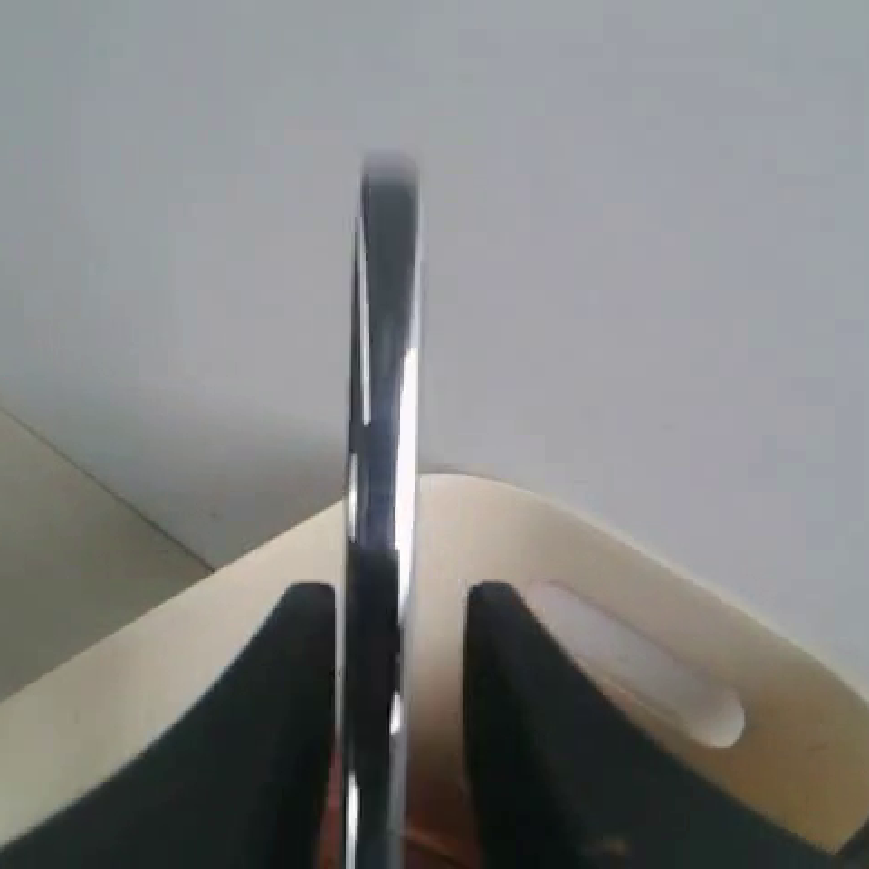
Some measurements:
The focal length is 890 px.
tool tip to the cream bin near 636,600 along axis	143 mm.
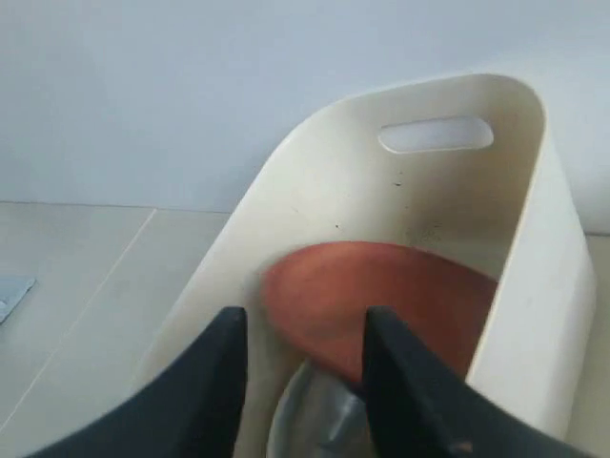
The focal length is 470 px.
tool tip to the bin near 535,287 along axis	66 mm.
